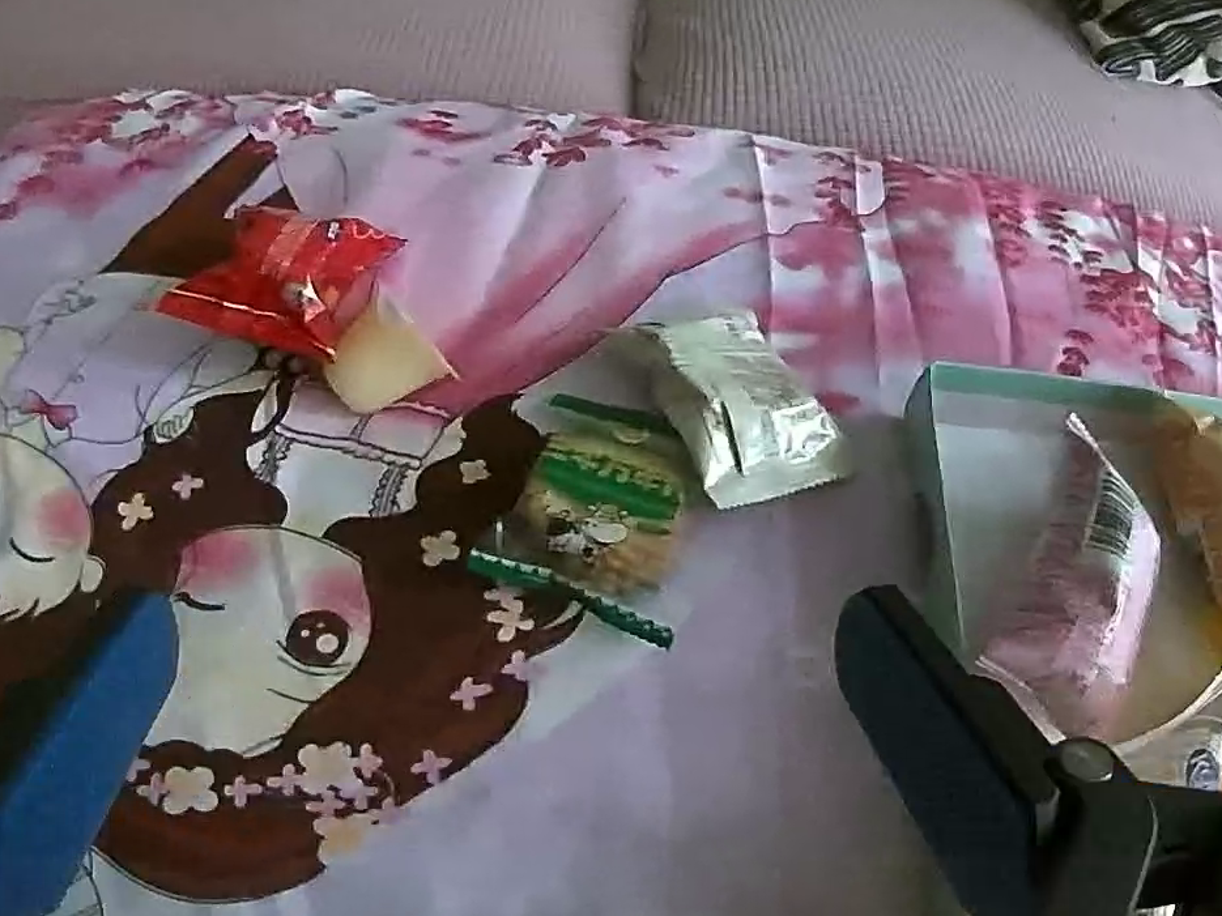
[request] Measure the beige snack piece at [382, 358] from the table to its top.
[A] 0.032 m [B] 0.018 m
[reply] [A]
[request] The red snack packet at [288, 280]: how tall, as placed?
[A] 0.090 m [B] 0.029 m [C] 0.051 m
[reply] [C]
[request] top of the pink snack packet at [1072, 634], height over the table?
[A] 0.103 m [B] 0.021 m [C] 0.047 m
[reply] [C]
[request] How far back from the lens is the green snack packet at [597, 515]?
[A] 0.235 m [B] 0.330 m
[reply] [A]
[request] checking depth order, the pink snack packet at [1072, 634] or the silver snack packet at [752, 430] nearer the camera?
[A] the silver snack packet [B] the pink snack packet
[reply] [B]
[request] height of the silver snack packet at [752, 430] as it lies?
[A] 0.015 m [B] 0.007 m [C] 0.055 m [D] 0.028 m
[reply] [D]
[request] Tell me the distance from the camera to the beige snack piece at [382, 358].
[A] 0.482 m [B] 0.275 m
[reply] [B]
